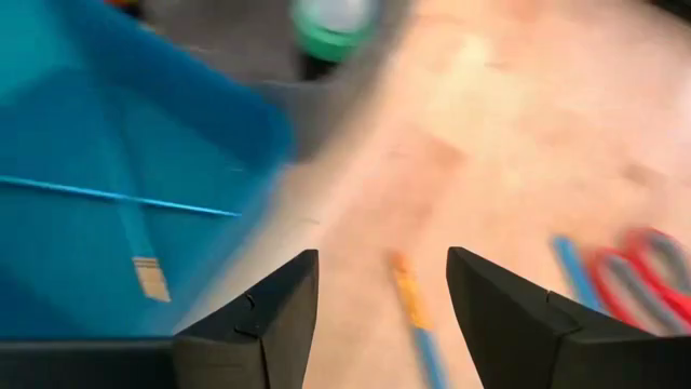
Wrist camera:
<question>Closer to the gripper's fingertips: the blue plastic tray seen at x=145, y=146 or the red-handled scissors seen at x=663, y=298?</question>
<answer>blue plastic tray</answer>
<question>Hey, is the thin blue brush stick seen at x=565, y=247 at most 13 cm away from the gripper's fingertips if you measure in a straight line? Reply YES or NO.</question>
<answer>NO</answer>
